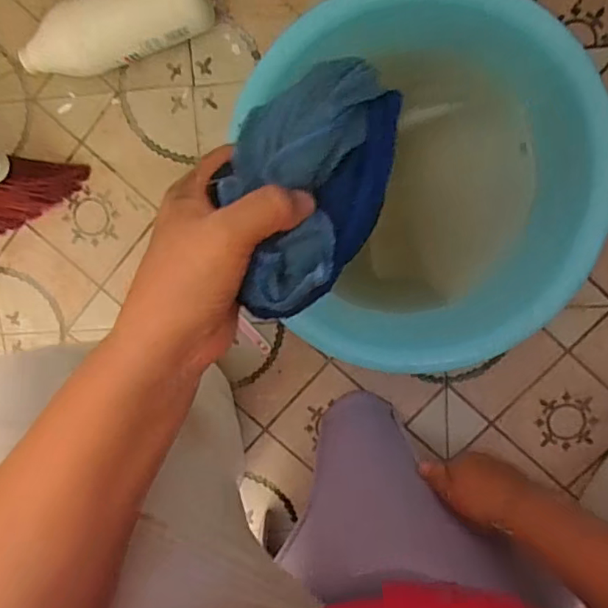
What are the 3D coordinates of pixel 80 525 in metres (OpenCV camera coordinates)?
(-0.104, 0.103, 0.256)

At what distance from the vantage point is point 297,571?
0.529 meters

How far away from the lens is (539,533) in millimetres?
434

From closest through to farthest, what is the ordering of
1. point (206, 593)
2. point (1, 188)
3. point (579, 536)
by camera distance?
1. point (206, 593)
2. point (579, 536)
3. point (1, 188)

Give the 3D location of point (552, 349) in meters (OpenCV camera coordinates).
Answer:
(0.309, 0.056, 0.683)

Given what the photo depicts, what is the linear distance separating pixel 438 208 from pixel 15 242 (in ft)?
1.775

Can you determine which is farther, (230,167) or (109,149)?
(109,149)

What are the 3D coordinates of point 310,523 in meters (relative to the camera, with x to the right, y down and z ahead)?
(0.007, 0.226, 0.563)

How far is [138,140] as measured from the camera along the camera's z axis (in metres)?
0.681

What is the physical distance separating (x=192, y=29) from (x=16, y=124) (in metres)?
0.264

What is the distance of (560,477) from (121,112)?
723mm

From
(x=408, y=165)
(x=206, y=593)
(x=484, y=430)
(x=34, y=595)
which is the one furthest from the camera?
(x=484, y=430)

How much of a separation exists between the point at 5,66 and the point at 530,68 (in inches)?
23.82

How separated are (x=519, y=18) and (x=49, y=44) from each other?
495 mm

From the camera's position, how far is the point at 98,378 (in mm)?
250

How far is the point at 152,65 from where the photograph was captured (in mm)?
657

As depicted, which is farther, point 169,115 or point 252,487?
point 252,487

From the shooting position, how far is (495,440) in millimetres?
706

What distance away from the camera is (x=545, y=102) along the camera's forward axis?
517mm

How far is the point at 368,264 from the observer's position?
607mm

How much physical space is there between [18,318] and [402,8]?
2.004ft

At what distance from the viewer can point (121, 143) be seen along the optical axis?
0.683 meters
